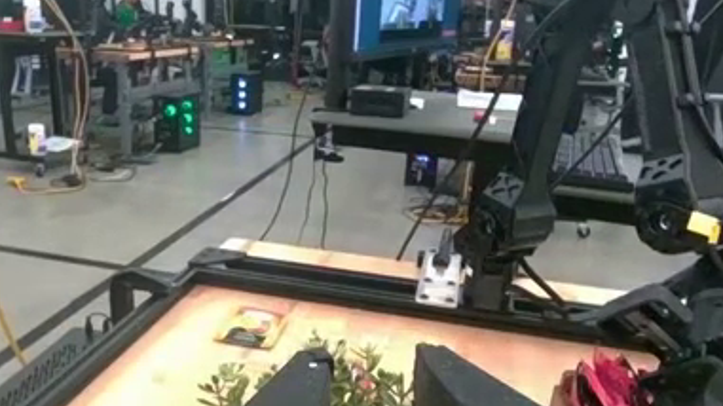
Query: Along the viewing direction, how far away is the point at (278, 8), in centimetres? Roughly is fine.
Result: Approx. 578 cm
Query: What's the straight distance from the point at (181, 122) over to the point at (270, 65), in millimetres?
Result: Approx. 1242 mm
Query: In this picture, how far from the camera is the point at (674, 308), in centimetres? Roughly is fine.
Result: Approx. 43 cm
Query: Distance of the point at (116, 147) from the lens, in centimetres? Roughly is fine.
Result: Approx. 474 cm
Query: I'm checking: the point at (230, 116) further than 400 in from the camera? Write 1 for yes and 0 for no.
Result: 0
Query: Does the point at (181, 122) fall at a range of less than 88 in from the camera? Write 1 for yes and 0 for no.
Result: 0
